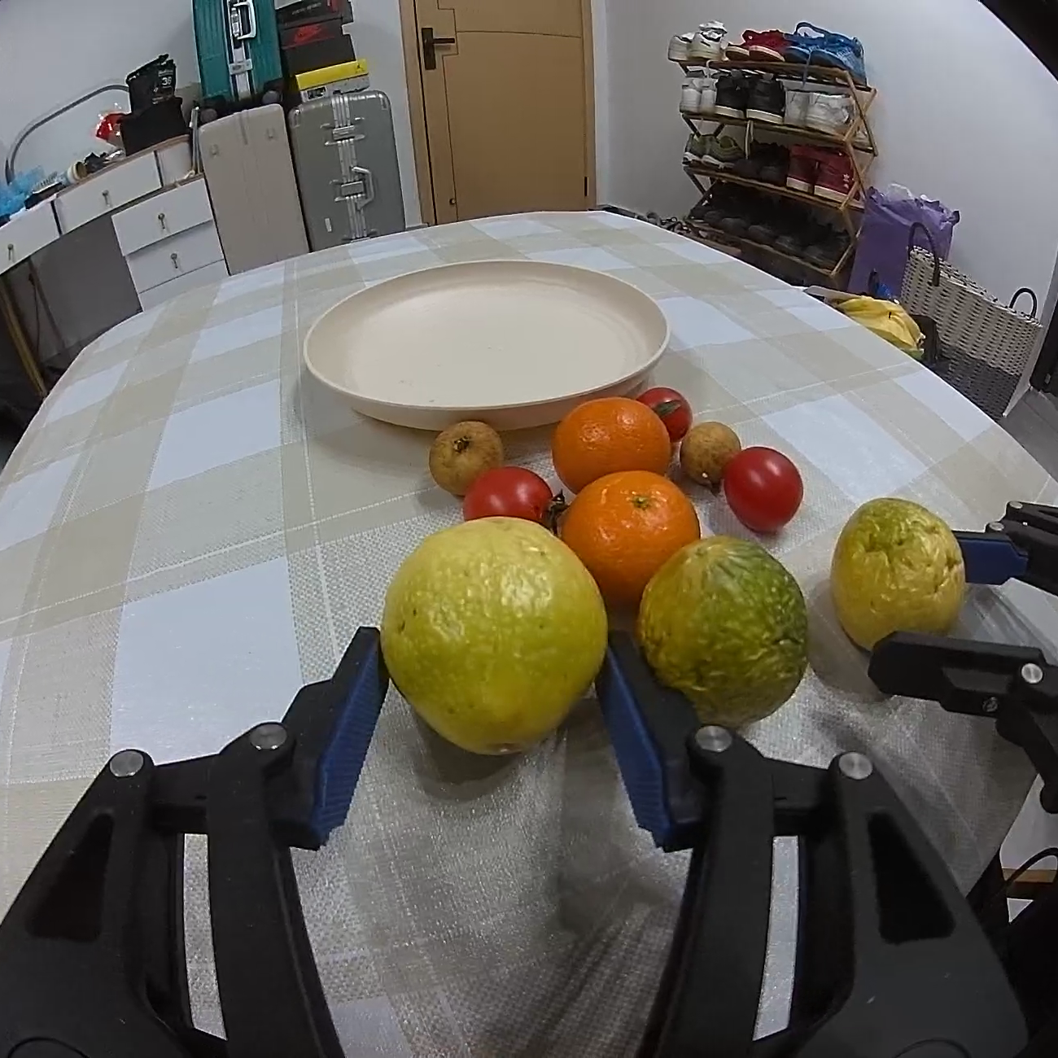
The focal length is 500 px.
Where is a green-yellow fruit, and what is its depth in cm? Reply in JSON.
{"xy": [492, 618], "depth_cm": 10.1}
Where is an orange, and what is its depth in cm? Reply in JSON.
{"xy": [609, 435], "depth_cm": 17.2}
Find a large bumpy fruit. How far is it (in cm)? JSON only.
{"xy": [691, 611], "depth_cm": 10.4}
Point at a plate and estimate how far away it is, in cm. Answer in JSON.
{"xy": [505, 343], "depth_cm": 30.7}
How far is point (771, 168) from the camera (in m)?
1.202
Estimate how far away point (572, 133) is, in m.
2.142
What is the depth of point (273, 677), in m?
0.153
